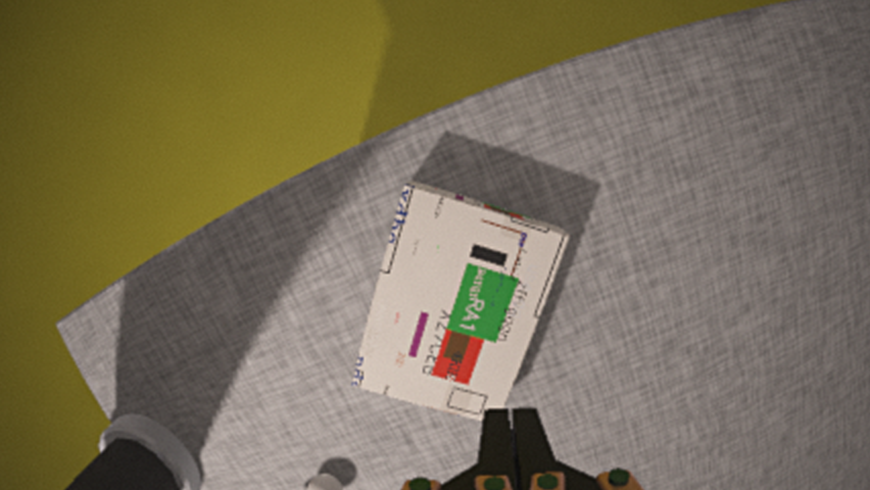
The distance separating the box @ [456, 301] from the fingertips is 11 cm.
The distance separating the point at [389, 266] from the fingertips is 12 cm.
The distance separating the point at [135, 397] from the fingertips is 30 cm.
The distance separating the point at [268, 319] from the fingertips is 19 cm.
